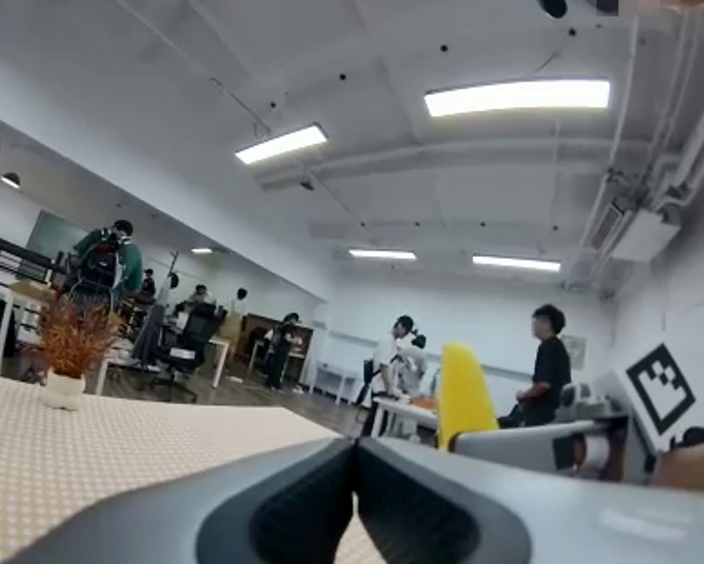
1. Would you say point column 150, row 392 or point column 308, row 242 is farther from the camera?
point column 308, row 242
2. From the camera's point of view, which is nearer: point column 339, row 317 or point column 572, row 330?
point column 572, row 330
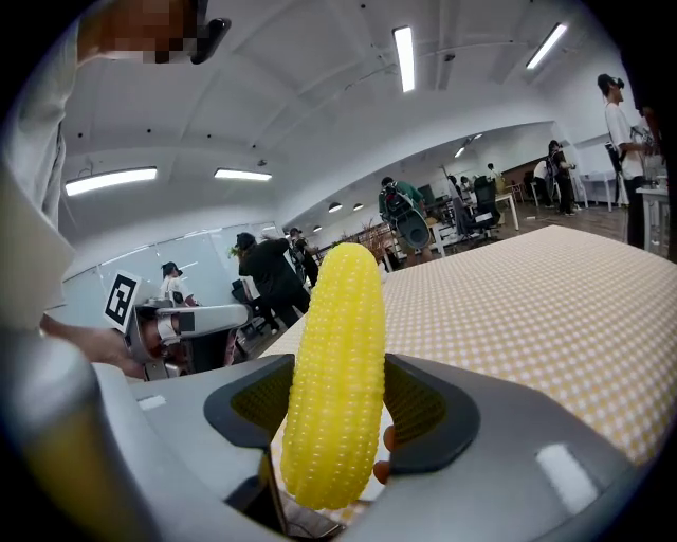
3. Would you say point column 473, row 222 or point column 433, row 138 is farther from the camera?
point column 433, row 138
4. From the camera's point of view, which is nearer: point column 434, row 251 or point column 478, row 285?
point column 478, row 285
